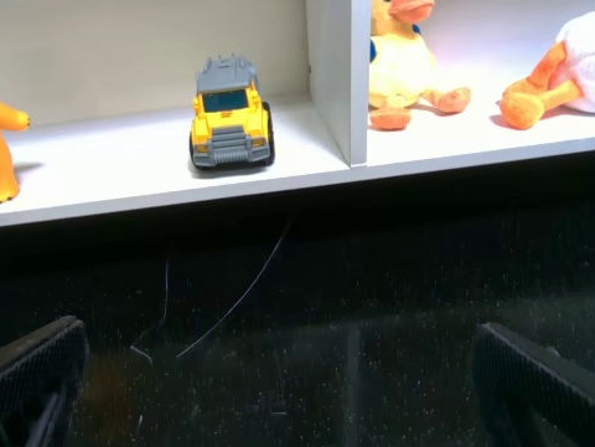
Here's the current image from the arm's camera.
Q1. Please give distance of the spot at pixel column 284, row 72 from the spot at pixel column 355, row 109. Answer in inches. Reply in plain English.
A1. Just about 7.7in.

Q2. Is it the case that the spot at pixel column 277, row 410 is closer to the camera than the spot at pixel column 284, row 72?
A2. yep

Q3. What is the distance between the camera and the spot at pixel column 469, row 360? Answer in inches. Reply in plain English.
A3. It's roughly 10.8in from the lens.

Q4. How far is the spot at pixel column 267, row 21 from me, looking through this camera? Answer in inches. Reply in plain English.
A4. The camera is 16.4in from the spot at pixel column 267, row 21.

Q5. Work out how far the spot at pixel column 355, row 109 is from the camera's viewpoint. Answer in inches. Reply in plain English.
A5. Somewhere near 11.1in.

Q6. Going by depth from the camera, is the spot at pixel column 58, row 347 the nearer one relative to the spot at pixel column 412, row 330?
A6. yep

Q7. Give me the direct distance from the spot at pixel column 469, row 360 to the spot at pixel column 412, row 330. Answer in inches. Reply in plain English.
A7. My estimate is 1.6in.

